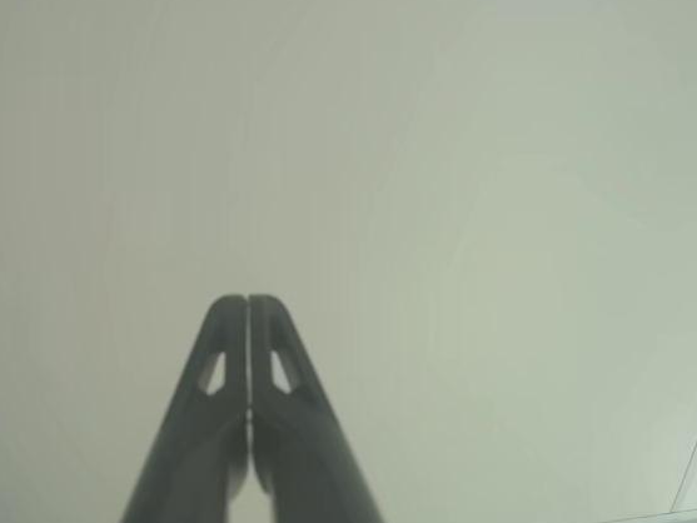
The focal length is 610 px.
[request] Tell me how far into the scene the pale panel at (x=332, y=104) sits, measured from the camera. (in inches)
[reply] about 25.7 inches
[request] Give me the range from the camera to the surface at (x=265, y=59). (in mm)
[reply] about 617 millimetres
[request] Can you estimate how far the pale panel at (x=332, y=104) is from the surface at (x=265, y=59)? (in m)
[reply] about 0.085 metres
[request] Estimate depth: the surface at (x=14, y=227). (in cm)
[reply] about 63.3 centimetres
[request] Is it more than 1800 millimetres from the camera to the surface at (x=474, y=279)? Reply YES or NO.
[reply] NO
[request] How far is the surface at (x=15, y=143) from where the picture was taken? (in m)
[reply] about 0.594 metres
